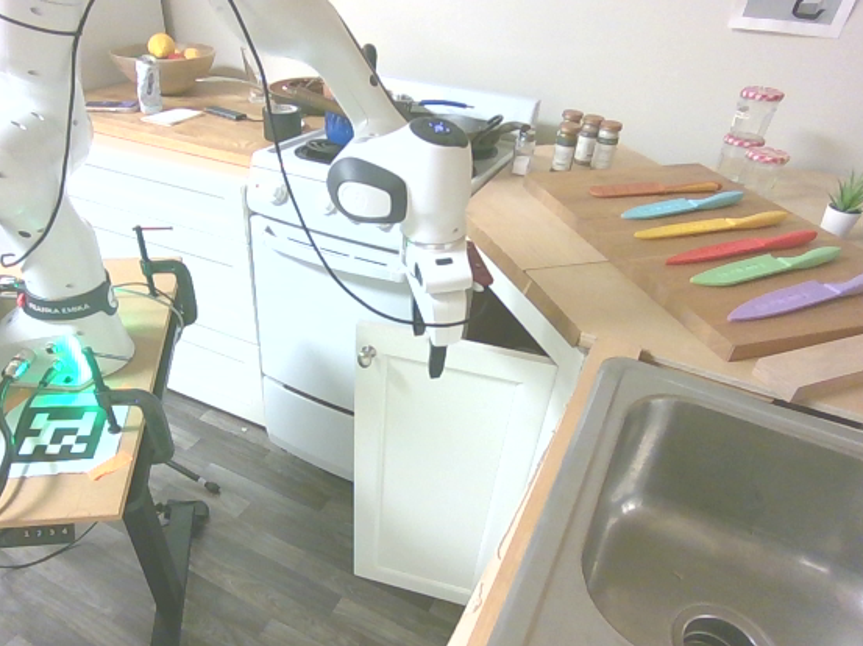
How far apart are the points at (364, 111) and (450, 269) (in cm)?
24.2
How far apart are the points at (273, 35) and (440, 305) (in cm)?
35.4
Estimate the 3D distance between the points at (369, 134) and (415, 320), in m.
0.292
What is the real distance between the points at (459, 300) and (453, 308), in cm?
1.2
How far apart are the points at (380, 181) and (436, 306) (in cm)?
16.5
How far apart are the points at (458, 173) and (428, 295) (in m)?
0.149
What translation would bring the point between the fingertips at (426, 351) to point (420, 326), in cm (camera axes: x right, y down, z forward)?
-0.9, -4.0, 1.6
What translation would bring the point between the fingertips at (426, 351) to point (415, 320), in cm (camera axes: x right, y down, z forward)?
-1.7, -4.9, 0.5
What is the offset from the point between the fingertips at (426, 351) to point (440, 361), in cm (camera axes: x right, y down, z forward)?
1.6, 1.6, -5.4
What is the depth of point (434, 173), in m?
0.708
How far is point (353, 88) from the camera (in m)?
0.783
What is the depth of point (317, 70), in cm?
77.4
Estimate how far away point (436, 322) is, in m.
0.782
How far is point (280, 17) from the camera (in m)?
0.646
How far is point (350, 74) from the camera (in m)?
0.770
